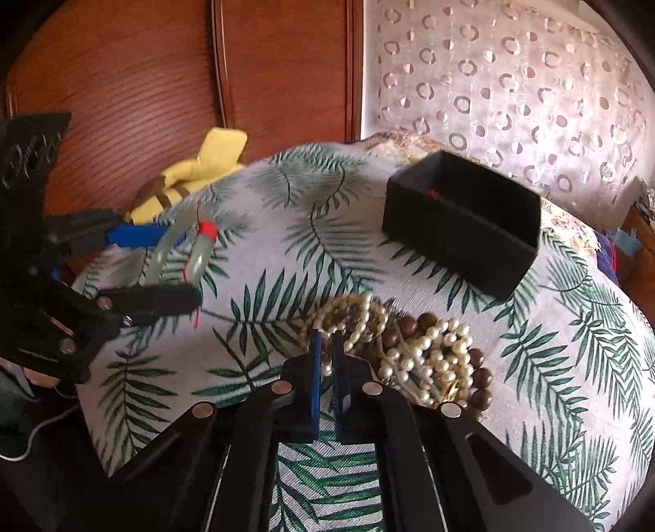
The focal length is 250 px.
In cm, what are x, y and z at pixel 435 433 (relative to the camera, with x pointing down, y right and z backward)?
(4.9, 3.4, -6.2)

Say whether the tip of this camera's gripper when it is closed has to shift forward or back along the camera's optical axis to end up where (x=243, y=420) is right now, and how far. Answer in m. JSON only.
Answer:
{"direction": "back", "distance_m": 0.069}

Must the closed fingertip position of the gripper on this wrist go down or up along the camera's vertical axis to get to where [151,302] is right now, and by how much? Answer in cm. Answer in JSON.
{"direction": "up", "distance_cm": 2.5}

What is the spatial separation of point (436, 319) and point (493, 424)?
0.08 metres

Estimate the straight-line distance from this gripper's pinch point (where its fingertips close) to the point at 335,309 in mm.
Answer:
28

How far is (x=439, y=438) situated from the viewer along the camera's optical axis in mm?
59

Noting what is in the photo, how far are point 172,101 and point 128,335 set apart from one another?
2.517ft

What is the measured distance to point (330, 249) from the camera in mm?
214

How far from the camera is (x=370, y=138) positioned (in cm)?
119.7

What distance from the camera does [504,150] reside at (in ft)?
4.52

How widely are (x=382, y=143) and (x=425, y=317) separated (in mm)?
1163

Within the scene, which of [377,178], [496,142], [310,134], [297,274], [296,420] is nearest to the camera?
[296,420]

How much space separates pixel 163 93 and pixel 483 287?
89.4cm

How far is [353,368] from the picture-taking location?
9.2cm

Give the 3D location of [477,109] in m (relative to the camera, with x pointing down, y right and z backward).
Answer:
(-1.245, 1.130, -1.316)

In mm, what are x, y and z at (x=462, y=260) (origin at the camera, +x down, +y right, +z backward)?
(-12, 105, -175)

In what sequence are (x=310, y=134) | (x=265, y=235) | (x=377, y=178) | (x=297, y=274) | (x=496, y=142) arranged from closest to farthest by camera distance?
(x=297, y=274) → (x=265, y=235) → (x=377, y=178) → (x=310, y=134) → (x=496, y=142)

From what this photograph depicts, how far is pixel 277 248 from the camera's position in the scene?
21.6 cm

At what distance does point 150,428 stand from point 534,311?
0.983 ft

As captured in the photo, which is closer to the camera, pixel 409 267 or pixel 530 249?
pixel 530 249

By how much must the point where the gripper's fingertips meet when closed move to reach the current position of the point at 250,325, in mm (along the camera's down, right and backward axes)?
(-3, -53, -35)

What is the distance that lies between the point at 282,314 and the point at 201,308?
0.07 metres

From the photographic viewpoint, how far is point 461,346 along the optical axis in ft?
0.41

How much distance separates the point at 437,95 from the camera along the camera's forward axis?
145.4 cm

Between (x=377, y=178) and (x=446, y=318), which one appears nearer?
(x=446, y=318)

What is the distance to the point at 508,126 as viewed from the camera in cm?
123.8

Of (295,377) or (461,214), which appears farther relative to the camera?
(461,214)
